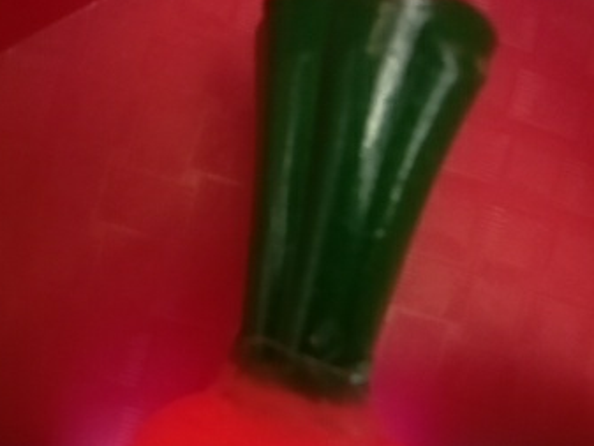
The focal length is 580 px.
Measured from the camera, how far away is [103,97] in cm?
7.5

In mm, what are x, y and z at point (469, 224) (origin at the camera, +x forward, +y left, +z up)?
(81, -23, 0)

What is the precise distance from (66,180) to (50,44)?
0.057ft

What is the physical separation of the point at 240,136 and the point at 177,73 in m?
0.01

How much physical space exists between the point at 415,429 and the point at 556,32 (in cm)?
5.7

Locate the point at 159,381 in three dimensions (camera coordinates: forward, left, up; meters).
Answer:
(0.073, 0.018, -0.020)

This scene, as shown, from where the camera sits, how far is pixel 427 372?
7.8 cm

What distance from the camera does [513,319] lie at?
0.265 ft

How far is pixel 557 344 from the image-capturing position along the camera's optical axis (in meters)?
0.08

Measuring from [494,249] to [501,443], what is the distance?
2.7cm

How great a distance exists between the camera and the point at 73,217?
7.3cm

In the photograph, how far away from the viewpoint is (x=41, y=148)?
0.07 metres

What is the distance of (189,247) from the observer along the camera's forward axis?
75mm

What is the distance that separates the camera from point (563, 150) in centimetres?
8.4

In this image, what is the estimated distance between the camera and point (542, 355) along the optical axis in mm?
81

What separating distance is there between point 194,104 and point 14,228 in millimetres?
28

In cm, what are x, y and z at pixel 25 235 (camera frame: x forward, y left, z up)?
(7.2, 3.5, -0.1)
